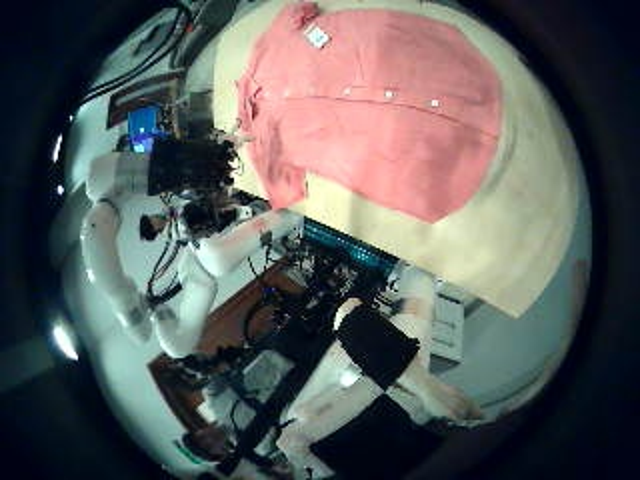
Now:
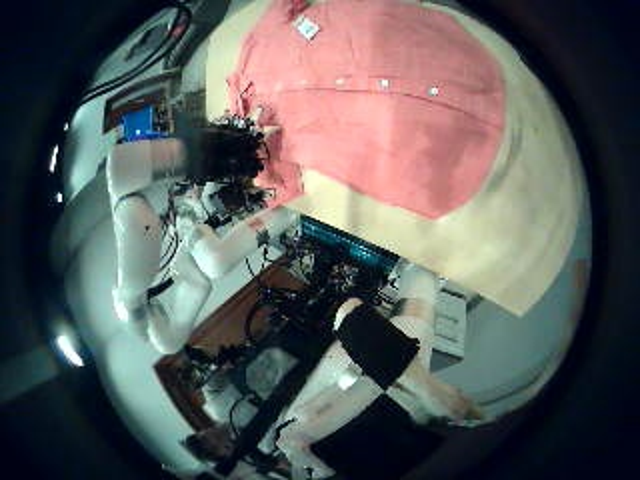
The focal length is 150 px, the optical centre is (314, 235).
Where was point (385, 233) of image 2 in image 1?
[384, 235]
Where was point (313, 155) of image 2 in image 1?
[317, 160]
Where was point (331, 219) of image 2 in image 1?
[332, 220]
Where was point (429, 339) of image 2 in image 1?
[428, 339]
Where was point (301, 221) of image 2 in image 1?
[302, 223]
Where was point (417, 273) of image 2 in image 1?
[416, 274]
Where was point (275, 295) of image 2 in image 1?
[277, 293]
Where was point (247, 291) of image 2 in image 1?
[247, 291]
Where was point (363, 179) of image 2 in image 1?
[364, 183]
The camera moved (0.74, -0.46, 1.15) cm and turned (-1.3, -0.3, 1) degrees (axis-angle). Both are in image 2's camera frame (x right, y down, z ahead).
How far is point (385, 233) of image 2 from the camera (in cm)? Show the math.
Same point in image 1: (384, 235)
Lens distortion: small
Without the rotation = (384, 235) rotated by (1.3, 0.3, -1) degrees = (385, 230)
Disparity in y = 230 − 233 = -3 px, too small to triangulate
Depth by eye ≈ 29.8 cm
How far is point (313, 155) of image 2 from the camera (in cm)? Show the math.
Same point in image 1: (317, 160)
Lens distortion: too large to triangulate
Depth by eye ≈ 28.8 cm
